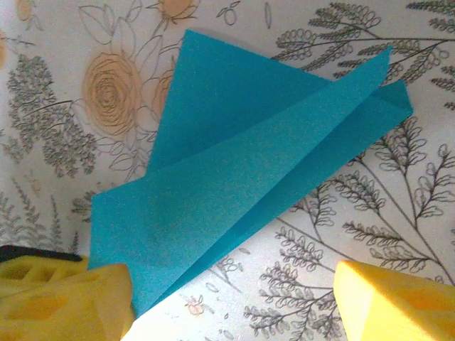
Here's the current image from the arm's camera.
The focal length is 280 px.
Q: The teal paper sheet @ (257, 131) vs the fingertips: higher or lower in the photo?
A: In the photo, the teal paper sheet @ (257, 131) appears higher than the fingertips.
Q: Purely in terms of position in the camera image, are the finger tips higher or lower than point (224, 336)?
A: The finger tips are higher in the camera image.
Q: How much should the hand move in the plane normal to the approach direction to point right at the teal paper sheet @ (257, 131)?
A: Move 8 millimetres to the right and 43 millimetres up.
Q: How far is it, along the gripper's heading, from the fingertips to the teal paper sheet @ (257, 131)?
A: The teal paper sheet @ (257, 131): 23 millimetres.
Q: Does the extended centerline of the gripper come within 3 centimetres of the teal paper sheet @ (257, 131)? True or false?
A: false
